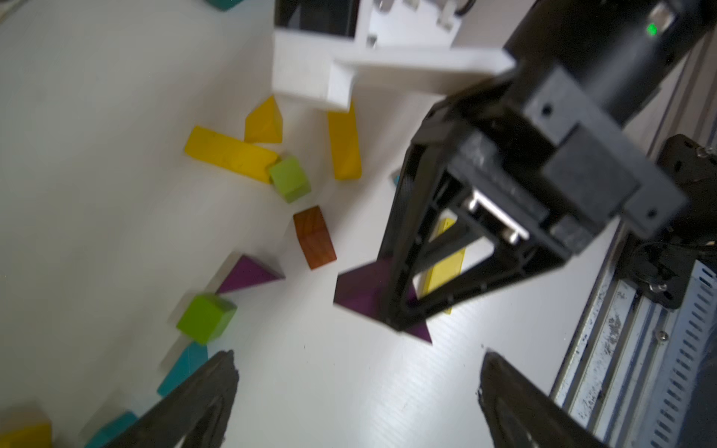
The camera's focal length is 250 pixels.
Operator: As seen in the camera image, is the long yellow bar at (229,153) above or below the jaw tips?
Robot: above
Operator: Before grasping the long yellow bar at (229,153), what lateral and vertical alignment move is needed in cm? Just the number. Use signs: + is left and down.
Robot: 13.2, -3.2
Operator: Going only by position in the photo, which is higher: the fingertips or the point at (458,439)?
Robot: the fingertips
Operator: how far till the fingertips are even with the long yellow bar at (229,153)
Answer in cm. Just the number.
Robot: 19.7
